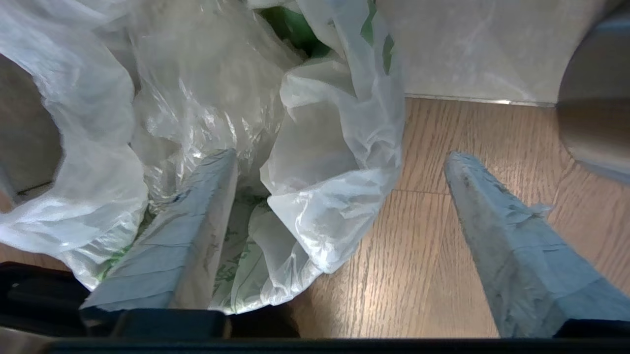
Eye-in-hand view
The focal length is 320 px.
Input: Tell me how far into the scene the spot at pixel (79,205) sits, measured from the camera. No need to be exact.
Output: 0.14 metres
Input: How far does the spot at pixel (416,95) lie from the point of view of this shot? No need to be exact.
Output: 0.42 metres
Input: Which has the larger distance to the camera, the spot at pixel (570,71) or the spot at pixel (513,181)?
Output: the spot at pixel (513,181)
